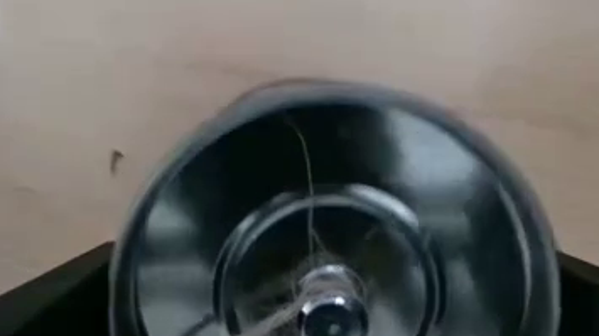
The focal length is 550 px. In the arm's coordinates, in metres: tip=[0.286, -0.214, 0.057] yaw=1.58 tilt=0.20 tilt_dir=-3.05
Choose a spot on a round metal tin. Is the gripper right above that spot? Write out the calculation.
Round metal tin: at (329, 304)
Where the gripper would land: (333, 271)
Error right in the image ~ -0.003 m
Error up in the image ~ 0.003 m
Image right, in the arm's axes = (cos(yaw), sin(yaw)) = (cos(1.58), sin(1.58)) = (-0.009, 1.000)
Image up, in the arm's axes = (-sin(yaw), cos(yaw)) = (-1.000, -0.009)
Move = error right * image right + error up * image up = -0.003 * (-0.009, 1.000) + 0.003 * (-1.000, -0.009) = (-0.003, -0.003) m
Goal = tip + move = (0.286, -0.214) + (-0.003, -0.003) = (0.283, -0.217) m
Length of the move = sqrt((-0.003)**2 + (-0.003)**2) = 0.004 m
Lined up (within 0.02 m)? 0.004 < 0.02, so yes
